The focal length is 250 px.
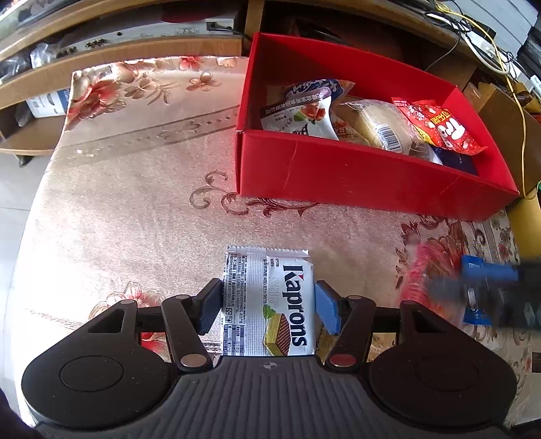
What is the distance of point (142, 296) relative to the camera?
0.496 feet

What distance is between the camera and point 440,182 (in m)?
0.163

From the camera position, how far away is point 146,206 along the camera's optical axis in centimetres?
18.1

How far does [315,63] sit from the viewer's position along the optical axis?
24.9 centimetres

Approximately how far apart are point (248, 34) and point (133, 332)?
35.8 centimetres

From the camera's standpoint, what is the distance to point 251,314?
0.135 m

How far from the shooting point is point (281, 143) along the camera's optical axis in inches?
5.61

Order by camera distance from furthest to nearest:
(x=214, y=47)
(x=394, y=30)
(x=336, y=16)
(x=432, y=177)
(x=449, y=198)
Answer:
(x=394, y=30) → (x=336, y=16) → (x=214, y=47) → (x=449, y=198) → (x=432, y=177)

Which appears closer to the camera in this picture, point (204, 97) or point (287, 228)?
point (287, 228)

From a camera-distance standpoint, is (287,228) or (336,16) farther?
(336,16)

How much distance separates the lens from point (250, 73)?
0.555 ft

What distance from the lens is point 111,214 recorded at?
0.173m

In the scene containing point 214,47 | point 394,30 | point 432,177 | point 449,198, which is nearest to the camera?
point 432,177

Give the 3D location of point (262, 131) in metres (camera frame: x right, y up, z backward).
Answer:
(-0.004, 0.056, -0.140)

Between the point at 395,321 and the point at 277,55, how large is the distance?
0.284 meters

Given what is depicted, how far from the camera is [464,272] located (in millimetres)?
191

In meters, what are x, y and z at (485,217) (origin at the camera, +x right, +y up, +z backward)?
(0.243, 0.011, -0.209)

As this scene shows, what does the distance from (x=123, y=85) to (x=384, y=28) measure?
45.5 cm

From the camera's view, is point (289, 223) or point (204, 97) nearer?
point (289, 223)

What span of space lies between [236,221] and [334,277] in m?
0.083

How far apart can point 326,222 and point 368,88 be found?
0.675ft

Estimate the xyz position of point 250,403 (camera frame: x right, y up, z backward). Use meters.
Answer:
(-0.004, -0.039, -0.046)

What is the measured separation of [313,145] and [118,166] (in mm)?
170
